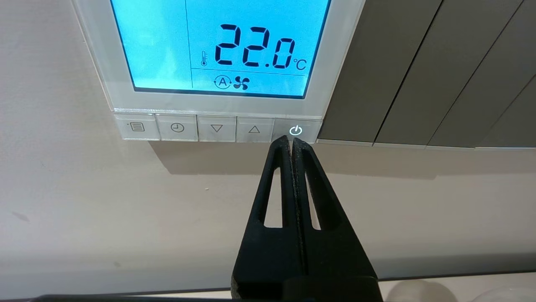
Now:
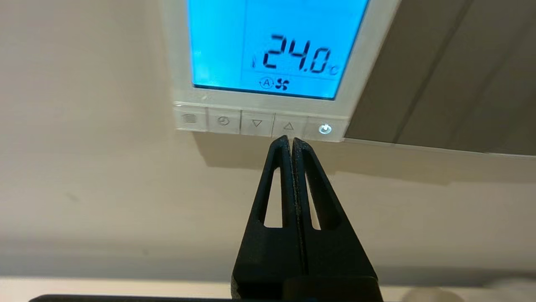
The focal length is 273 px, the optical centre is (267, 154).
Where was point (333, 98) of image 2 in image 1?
[303, 96]
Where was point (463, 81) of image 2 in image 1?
[448, 72]
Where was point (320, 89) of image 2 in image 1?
[287, 87]
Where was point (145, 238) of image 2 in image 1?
[114, 251]
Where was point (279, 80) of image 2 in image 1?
[237, 79]
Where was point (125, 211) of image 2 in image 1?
[87, 226]
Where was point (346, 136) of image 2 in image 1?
[319, 137]
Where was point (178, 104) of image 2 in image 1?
[120, 111]
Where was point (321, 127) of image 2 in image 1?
[292, 129]
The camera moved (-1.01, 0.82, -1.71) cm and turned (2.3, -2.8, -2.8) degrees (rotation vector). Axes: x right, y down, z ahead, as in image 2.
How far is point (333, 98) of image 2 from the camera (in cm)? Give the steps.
In image 1: (303, 96)
Lens distortion: small
With the camera's turn undone = (303, 96) rotated by (-2.3, 2.8, 2.8) degrees = (319, 109)
Parallax in x = 319 − 333 = -14 px
Pixels from centre = 319 − 267 = 52 px
Depth = (focal length × move right − pixels from centre × move ahead) / parallax = (273 × (-1.01) − 52 × (-1.71)) / (-14) = (-275.73 − (-88.92)) / (-14) = -186.81 / (-14) = 13.3 cm
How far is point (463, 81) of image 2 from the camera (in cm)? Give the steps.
In image 1: (448, 72)
Lens distortion: small
With the camera's turn undone = (448, 72) rotated by (-2.3, 2.8, 2.8) degrees = (469, 91)
Parallax in y = 91 − 81 = 10 px
Pixels from centre = 91 − 154 = -63 px
Depth = (focal length × move down − pixels from centre × move ahead) / parallax = (273 × 0.82 − (-63) × (-1.71)) / 10 = (223.86 − 107.73) / 10 = 116.13 / 10 = 11.6 cm
